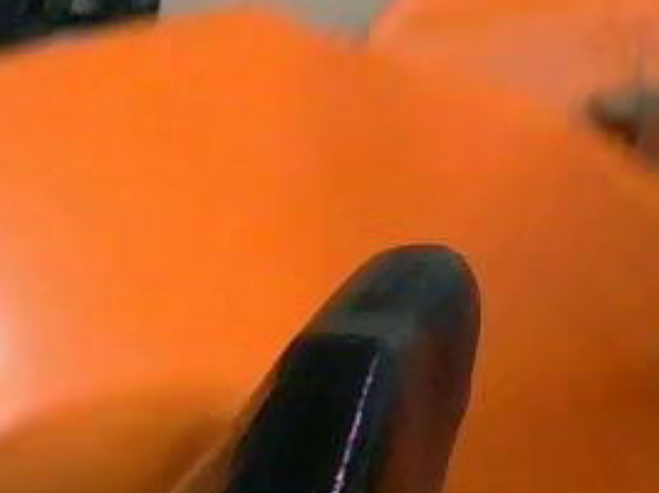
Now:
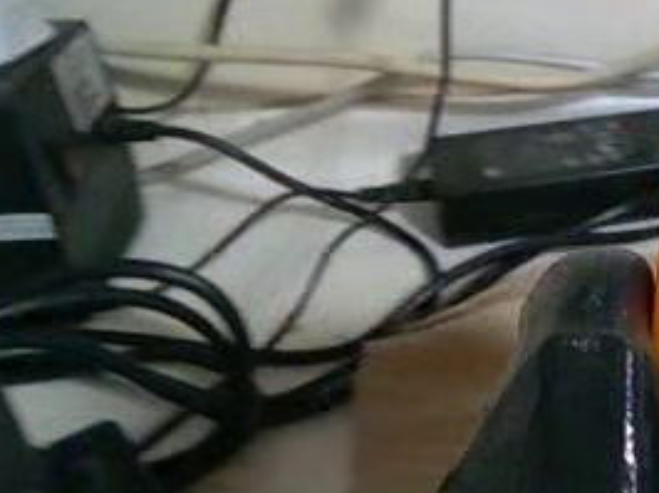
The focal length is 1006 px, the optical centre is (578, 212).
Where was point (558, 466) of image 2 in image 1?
on the gripper
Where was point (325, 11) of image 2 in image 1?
out of view
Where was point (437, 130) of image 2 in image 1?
out of view
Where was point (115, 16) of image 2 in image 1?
out of view
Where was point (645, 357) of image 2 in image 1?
on the gripper
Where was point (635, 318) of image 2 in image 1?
on the gripper
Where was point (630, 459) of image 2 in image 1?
on the gripper
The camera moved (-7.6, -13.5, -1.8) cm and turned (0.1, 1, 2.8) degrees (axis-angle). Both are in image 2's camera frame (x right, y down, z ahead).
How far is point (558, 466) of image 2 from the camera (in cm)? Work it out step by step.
Same point in image 1: it moves with the camera, so can't triangulate
Estimated depth ≈ 6.4 cm
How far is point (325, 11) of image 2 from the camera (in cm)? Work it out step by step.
Same point in image 1: out of view, so can't triangulate
Estimated depth ≈ 48.5 cm
